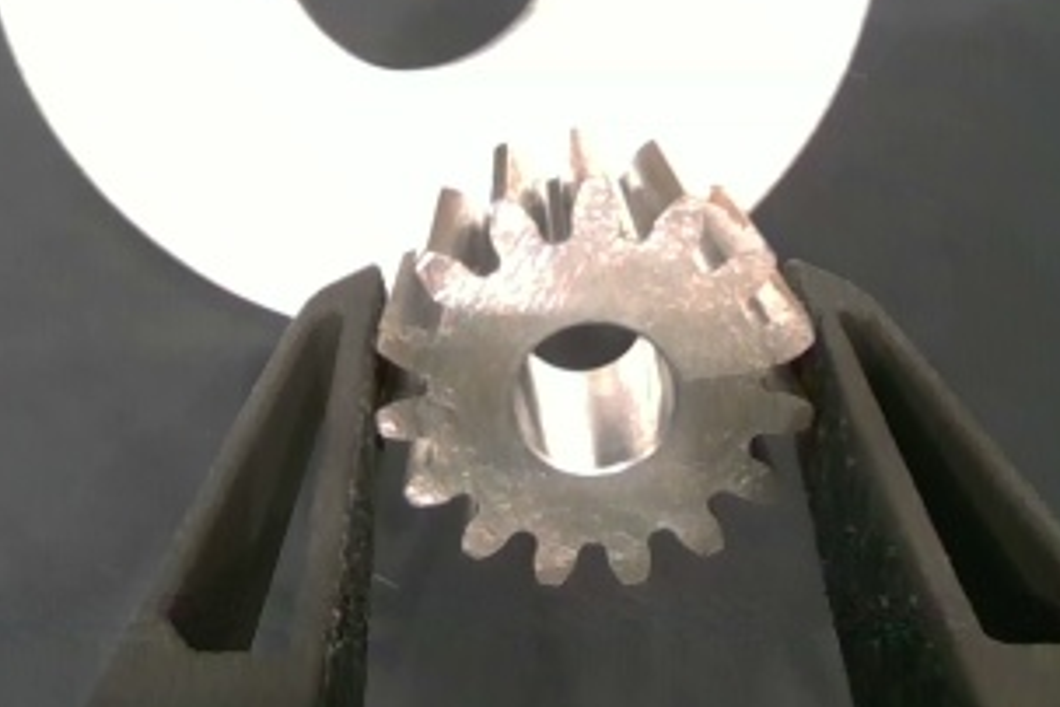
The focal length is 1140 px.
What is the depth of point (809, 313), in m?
0.107
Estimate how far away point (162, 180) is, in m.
0.189
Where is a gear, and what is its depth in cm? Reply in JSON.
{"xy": [578, 439], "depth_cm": 11.3}
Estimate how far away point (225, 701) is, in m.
0.072
